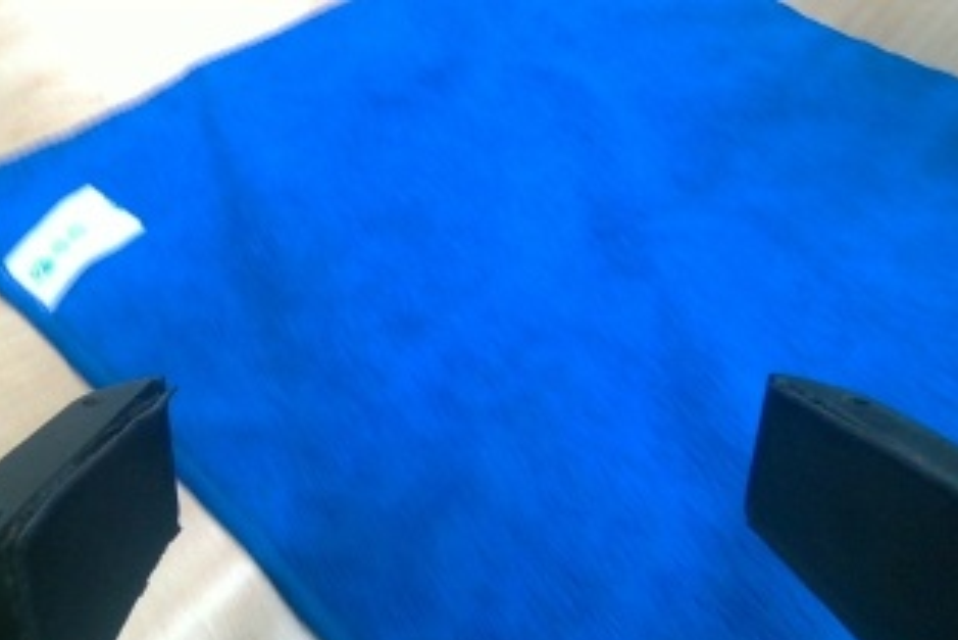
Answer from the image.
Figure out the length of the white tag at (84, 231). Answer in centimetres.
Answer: 3.4
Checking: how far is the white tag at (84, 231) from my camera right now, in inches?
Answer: 7.2
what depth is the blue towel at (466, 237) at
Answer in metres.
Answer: 0.189
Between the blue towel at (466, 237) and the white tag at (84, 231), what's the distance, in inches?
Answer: 4.2
